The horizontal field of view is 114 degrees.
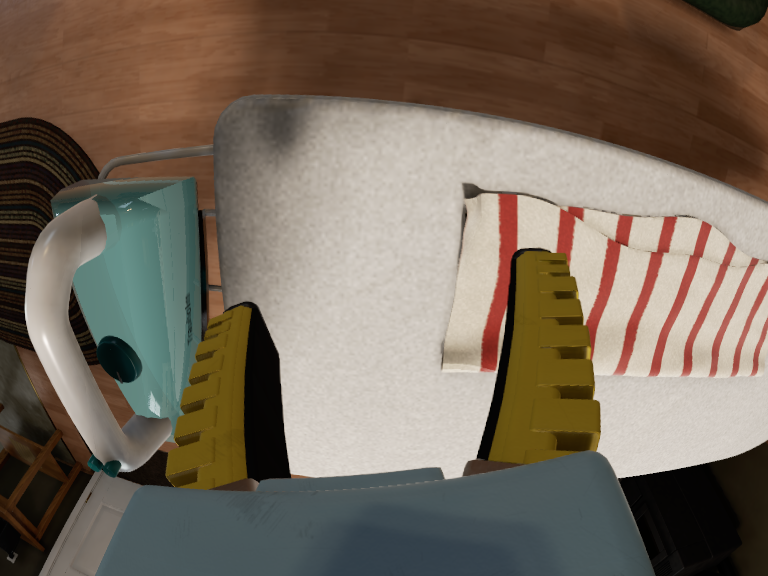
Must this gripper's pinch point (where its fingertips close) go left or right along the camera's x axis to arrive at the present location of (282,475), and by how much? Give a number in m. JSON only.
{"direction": "left", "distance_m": 0.027}

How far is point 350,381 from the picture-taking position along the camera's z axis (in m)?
0.320

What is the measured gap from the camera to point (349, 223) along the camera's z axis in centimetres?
25.6

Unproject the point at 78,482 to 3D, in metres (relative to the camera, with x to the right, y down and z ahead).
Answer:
(-2.201, 1.401, 1.926)

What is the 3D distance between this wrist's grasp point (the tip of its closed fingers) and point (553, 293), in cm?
6.2

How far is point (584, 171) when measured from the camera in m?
0.232

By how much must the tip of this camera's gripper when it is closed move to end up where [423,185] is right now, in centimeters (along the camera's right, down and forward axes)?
(2.5, -7.5, 10.3)

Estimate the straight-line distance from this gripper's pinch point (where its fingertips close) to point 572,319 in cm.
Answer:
7.0

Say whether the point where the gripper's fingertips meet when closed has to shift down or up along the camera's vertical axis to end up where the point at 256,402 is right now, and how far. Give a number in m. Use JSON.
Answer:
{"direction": "down", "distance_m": 0.021}

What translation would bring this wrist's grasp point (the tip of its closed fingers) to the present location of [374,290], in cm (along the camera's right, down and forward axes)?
(-0.8, -0.7, 13.9)

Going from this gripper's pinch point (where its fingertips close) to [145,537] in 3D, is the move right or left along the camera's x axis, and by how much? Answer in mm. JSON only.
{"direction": "left", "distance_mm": 38}

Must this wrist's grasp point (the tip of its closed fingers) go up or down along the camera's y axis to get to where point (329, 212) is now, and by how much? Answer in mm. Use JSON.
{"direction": "up", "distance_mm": 59}

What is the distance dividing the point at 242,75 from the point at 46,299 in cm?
104.2

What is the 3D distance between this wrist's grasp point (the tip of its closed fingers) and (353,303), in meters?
0.146

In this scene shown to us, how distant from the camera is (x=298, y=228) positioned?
0.849 feet

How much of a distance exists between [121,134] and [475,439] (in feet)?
4.461

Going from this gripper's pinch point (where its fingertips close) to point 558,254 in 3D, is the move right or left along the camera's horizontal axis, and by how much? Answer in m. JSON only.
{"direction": "right", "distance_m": 0.056}

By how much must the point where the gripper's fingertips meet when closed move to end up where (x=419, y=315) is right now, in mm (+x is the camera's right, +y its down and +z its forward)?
(26, 12, 148)

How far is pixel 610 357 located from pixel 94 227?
0.395 m

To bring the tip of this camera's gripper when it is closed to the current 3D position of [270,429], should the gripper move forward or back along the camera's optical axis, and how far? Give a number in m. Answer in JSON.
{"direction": "back", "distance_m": 0.043}
